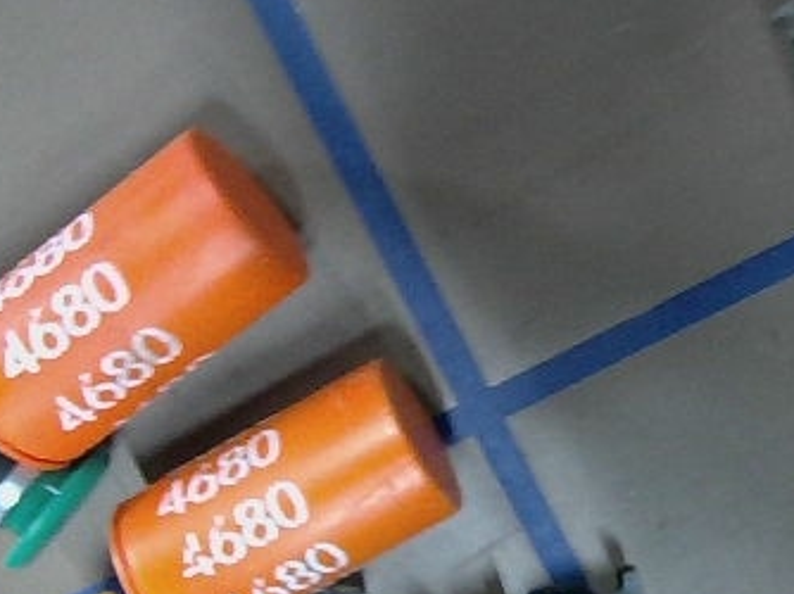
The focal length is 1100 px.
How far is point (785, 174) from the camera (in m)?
0.297
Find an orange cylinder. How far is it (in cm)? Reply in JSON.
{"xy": [188, 250], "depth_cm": 24.8}
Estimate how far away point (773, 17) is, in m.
0.285
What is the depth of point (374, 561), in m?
0.325
